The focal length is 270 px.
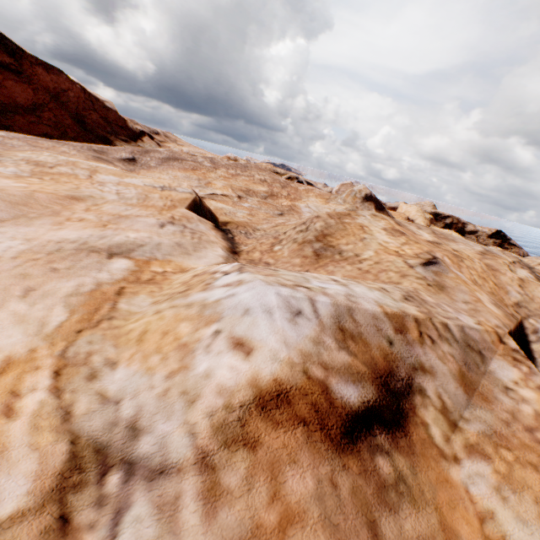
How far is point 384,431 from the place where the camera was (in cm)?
255

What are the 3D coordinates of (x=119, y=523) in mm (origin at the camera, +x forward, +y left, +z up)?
(1946, 1086, -1828)

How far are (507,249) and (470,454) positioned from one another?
68.7m

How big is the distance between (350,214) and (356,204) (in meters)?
16.6

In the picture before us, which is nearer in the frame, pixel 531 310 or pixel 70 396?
pixel 70 396

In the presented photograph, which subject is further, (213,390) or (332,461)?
(213,390)

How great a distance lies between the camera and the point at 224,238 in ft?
26.7

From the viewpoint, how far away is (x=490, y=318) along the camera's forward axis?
4.52 m

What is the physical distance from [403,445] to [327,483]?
101 cm

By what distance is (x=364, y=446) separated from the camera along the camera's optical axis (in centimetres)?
234

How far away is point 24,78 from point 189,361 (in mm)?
32721

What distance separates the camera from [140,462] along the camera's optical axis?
7.16 ft

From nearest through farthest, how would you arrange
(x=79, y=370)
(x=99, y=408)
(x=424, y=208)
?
(x=99, y=408) < (x=79, y=370) < (x=424, y=208)

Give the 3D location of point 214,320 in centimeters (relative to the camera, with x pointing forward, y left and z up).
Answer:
(296, 61, -55)

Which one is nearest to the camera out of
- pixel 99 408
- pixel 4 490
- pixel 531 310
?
pixel 4 490

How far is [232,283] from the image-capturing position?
3469 mm

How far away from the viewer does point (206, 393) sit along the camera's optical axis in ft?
7.96

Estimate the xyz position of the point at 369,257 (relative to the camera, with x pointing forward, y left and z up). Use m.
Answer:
(6.12, -2.25, 0.28)

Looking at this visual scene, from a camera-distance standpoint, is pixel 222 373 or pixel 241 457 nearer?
pixel 241 457

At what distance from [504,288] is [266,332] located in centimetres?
682

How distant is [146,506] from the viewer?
6.47 ft

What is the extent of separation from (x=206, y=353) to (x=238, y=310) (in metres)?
0.56

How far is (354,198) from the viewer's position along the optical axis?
2345 centimetres
